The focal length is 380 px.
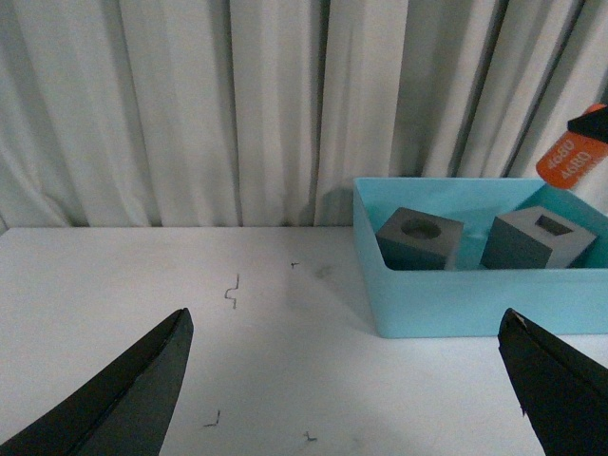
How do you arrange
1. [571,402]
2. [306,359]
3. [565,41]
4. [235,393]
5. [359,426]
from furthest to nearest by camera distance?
1. [565,41]
2. [306,359]
3. [235,393]
4. [359,426]
5. [571,402]

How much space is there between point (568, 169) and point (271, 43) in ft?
1.159

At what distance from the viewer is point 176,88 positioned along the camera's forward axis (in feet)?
1.628

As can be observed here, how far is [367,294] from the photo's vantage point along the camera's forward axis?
503mm

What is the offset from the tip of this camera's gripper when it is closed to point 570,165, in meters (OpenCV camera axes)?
(0.207, -0.076, 0.203)

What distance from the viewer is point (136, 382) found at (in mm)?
73

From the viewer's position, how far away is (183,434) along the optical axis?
339 mm

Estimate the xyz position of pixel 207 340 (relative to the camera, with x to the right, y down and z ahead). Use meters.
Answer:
(-0.110, 0.123, 0.434)

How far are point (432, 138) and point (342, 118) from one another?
5.81 inches

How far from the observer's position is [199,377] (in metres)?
0.391

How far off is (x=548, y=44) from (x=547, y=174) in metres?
0.278

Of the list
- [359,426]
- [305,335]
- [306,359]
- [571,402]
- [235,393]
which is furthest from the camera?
[305,335]

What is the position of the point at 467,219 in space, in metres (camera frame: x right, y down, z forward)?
(0.265, -0.022, 0.611)

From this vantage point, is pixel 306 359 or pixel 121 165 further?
pixel 121 165

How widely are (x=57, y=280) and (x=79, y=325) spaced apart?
0.346 ft

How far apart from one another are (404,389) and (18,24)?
60.3cm

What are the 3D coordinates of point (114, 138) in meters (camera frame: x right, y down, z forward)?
(-0.269, -0.136, 0.536)

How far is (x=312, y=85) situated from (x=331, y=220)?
22.5cm

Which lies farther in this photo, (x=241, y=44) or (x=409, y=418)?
(x=241, y=44)

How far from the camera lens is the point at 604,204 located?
2.123ft

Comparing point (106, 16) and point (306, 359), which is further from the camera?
point (106, 16)

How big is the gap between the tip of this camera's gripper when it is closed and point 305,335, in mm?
353

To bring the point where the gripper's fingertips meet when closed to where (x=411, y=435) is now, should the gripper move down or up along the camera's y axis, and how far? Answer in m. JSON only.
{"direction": "down", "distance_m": 0.161}

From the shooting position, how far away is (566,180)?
0.310m

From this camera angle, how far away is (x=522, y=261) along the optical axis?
0.487 meters

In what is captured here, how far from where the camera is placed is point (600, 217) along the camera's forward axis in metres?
0.489

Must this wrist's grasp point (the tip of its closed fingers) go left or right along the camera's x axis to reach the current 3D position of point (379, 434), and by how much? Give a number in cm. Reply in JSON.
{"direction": "right", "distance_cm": 6.0}
